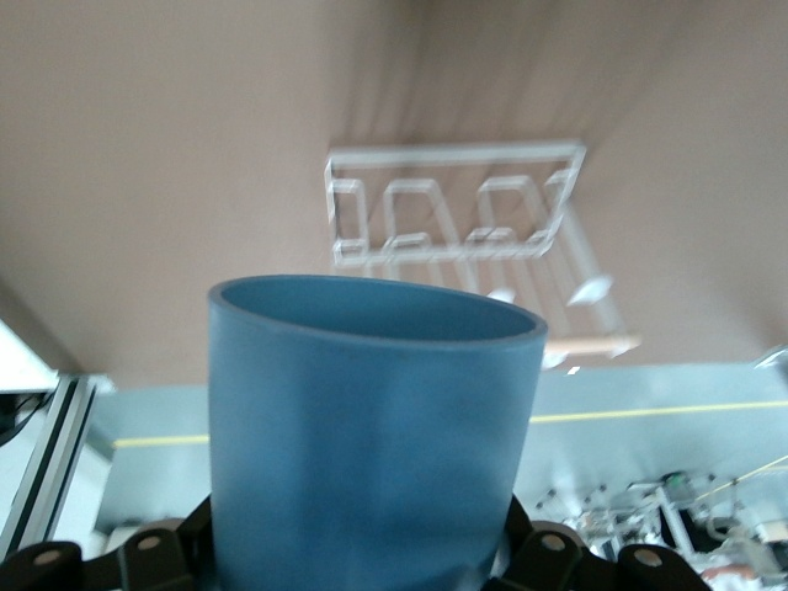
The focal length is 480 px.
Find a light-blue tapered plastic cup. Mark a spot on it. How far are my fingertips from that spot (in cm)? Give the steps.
Where the fingertips would meet: at (367, 481), depth ≈ 16.4 cm
Light-blue tapered plastic cup: at (371, 399), depth ≈ 7.9 cm
Ahead = object depth - fingertip depth = 7.9 - 16.4 = -8.5 cm
Right of the fingertips ≈ 0.6 cm
Down from the fingertips ≈ -4.6 cm
Total distance = √(ahead² + right² + down²) = √((-8.5)² + 0.6² + (-4.6)²) = 9.7 cm
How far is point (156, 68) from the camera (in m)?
0.328
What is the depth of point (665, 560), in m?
0.098
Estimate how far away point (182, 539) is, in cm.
11.4
